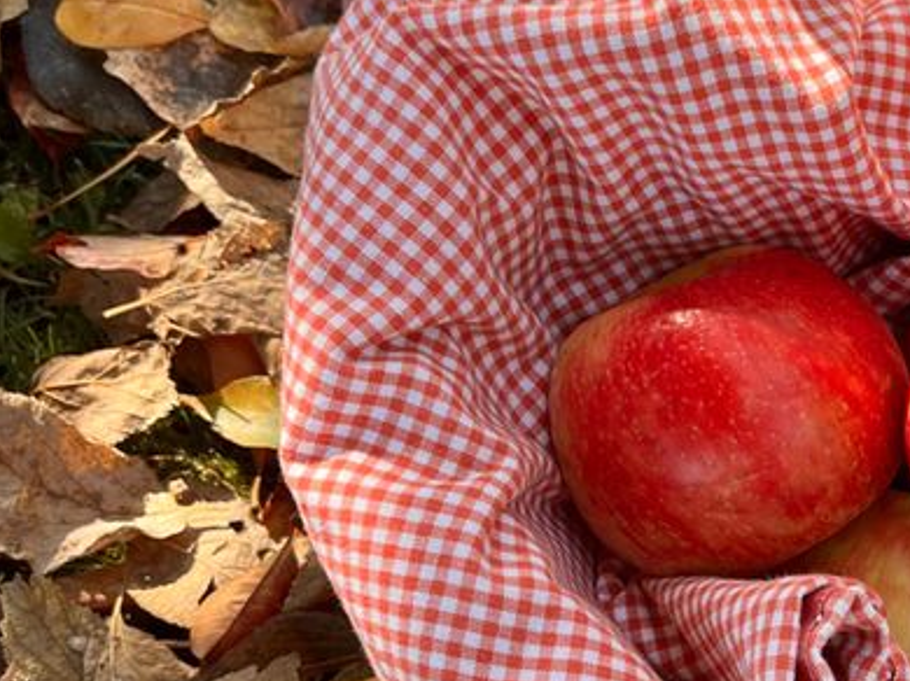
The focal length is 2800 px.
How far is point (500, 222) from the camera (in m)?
0.721
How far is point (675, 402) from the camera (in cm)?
68.2
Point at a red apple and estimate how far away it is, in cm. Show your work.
Pixel: (729, 411)
Edge pixels: (565, 481), (892, 346)
Apparent size = sqrt((892 - 565)^2 + (481 - 346)^2) = 354 px
True size: about 8.7 cm
Depth = focal length * true size / apparent size = 2800 * 8.7 / 354 = 68.8 cm
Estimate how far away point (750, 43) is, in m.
0.698
